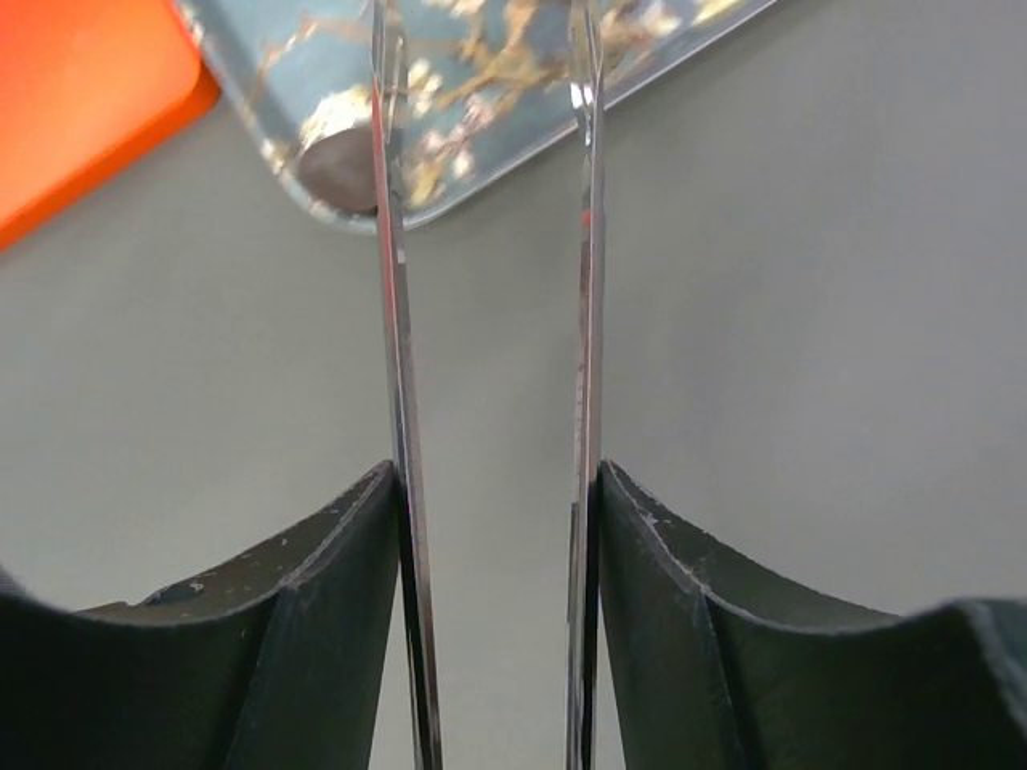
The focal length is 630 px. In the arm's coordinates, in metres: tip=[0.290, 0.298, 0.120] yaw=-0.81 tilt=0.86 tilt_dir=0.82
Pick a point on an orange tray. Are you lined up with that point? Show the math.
Orange tray: at (105, 79)
Spot straight below the gripper: (518, 438)
Error right in the image ≈ -0.170 m
Error up in the image ≈ 0.144 m
Image right, in the arm's axes = (cos(yaw), sin(yaw)) = (cos(-0.81), sin(-0.81)) = (0.689, -0.724)
Image up, in the arm's axes = (-sin(yaw), cos(yaw)) = (0.724, 0.689)
Move = error right × image right + error up × image up = -0.170 × (0.689, -0.724) + 0.144 × (0.724, 0.689) = (-0.013, 0.222) m
Goal = tip + move = (0.290, 0.298) + (-0.013, 0.222) = (0.277, 0.520) m
Distance to move = √((-0.013)² + 0.222²) = 0.222 m
Lined up (within 0.02 m)? 0.222 ≥ 0.02, so no
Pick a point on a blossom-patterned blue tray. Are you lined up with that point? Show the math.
Blossom-patterned blue tray: at (291, 60)
Spot straight below the gripper: (518, 438)
Error right in the image ≈ -0.090 m
Error up in the image ≈ 0.148 m
Image right, in the arm's axes = (cos(yaw), sin(yaw)) = (cos(-0.81), sin(-0.81)) = (0.689, -0.724)
Image up, in the arm's axes = (-sin(yaw), cos(yaw)) = (0.724, 0.689)
Move = error right × image right + error up × image up = -0.090 × (0.689, -0.724) + 0.148 × (0.724, 0.689) = (0.045, 0.167) m
Goal = tip + move = (0.290, 0.298) + (0.045, 0.167) = (0.335, 0.465) m
Distance to move = √(0.045² + 0.167²) = 0.173 m
Lined up (within 0.02 m)? 0.173 ≥ 0.02, so no
